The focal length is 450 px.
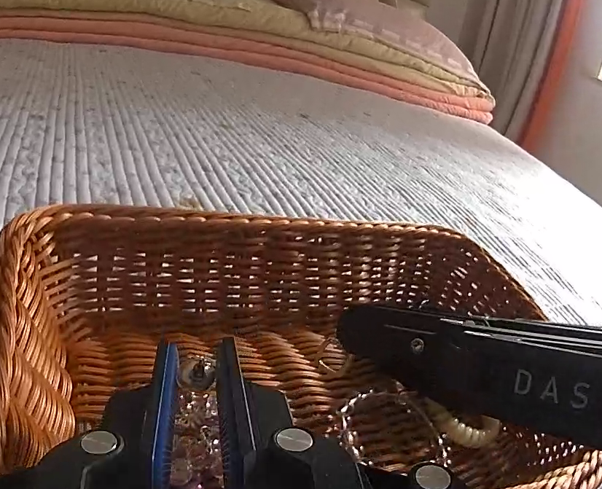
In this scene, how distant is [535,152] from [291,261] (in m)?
2.014

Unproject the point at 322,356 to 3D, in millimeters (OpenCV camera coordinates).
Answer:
(13, 58, 232)

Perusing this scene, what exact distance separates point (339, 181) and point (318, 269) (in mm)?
264

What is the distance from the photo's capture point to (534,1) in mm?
1676

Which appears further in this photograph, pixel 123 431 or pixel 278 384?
pixel 278 384

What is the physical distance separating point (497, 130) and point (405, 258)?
6.417 feet

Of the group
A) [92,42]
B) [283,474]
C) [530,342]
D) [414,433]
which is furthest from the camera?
[92,42]

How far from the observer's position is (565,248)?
60.3 cm

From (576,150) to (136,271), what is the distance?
6.673 feet

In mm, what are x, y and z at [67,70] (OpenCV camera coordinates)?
(-355, -280, 599)

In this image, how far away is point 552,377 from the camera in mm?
158

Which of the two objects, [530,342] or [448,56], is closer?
[530,342]

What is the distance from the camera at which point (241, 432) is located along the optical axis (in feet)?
0.268

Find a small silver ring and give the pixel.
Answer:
(197, 373)

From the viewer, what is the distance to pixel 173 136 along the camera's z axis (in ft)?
1.510

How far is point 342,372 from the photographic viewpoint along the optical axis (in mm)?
222

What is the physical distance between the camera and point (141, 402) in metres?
0.087

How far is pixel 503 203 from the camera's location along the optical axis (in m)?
0.670

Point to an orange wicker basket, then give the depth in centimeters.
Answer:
(25, 317), 13.1 centimeters
